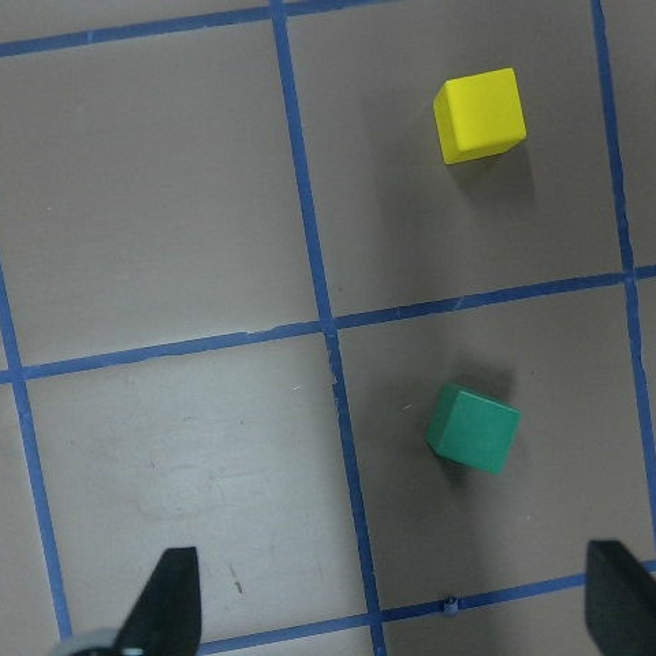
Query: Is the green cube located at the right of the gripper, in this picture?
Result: yep
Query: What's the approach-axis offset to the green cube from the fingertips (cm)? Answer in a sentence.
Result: Only counting the approach direction, the green cube is forward of the fingertip plane by 28.3 cm.
